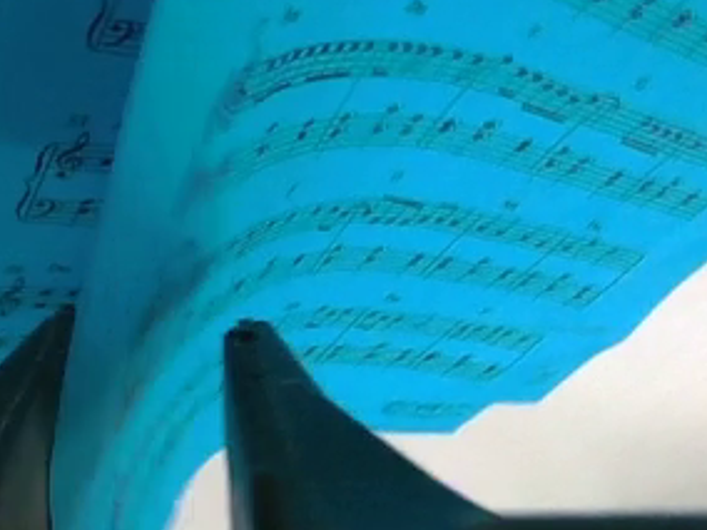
Input: How far away from the viewer does pixel 232,376 sit?
Output: About 11.5cm.
Input: How far does the camera sit from pixel 541,451?
Output: About 36.1cm.
Input: Looking at this photo, would you say pixel 31,155 is nearer to the camera than pixel 367,309? Answer yes or no.
Output: Yes.
Input: Tell me the distance from the viewpoint to pixel 177,182.
Output: About 14.4cm.
Input: If you measured straight from pixel 541,451 to pixel 177,182 with a ruler, what would you get?
Output: About 24.8cm.
Input: Report the point-to-point distance between pixel 491,90 and pixel 367,160.
Output: About 2.5cm.
Input: Give me the range from the camera to pixel 491,90.
Output: About 17.7cm.
